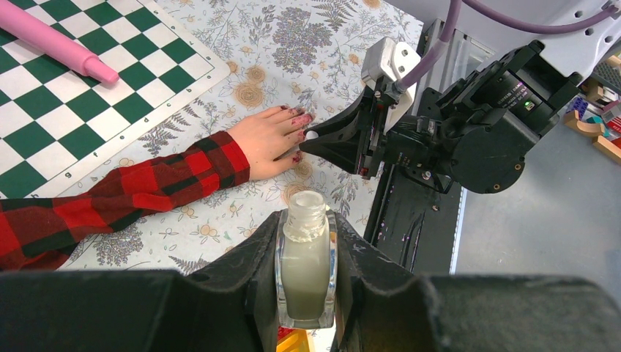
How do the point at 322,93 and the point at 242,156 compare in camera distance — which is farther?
the point at 322,93

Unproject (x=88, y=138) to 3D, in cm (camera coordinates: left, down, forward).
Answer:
(27.7, -5.1, 38.7)

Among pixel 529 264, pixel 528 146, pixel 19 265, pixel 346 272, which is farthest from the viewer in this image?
pixel 529 264

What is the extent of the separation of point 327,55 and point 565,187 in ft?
1.707

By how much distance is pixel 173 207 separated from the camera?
0.355 metres

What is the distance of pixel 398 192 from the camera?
48.5 centimetres

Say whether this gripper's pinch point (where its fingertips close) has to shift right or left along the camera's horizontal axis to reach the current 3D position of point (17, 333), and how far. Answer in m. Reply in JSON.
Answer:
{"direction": "left", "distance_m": 0.026}

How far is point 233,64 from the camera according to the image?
49.1cm

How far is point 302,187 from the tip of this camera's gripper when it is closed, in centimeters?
29.7

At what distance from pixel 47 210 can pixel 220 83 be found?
0.270 meters

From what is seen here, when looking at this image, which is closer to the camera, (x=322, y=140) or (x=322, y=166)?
(x=322, y=140)

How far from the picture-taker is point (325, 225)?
11.3 cm

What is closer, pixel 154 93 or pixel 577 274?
pixel 154 93

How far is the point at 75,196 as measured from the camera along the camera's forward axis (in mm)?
325

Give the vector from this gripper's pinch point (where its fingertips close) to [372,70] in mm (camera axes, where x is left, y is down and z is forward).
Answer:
(-53, -111, 118)

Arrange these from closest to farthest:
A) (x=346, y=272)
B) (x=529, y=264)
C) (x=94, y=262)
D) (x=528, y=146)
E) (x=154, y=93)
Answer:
1. (x=346, y=272)
2. (x=528, y=146)
3. (x=94, y=262)
4. (x=154, y=93)
5. (x=529, y=264)

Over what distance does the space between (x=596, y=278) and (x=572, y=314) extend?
70.7cm

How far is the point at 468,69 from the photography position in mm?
650

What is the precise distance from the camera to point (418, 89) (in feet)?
1.900

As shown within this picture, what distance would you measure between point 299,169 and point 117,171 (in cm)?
22.7

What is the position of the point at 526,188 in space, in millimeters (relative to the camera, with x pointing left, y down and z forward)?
(-392, 17, 569)

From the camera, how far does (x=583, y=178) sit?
0.625 metres

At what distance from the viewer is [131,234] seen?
1.186 feet

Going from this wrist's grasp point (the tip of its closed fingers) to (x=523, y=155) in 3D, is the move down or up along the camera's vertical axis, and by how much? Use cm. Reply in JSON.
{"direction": "up", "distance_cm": 3.7}

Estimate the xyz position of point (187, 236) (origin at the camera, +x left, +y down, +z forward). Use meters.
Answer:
(0.150, 0.069, 0.379)

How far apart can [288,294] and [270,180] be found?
334 mm

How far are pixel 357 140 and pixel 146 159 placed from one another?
10.50 inches
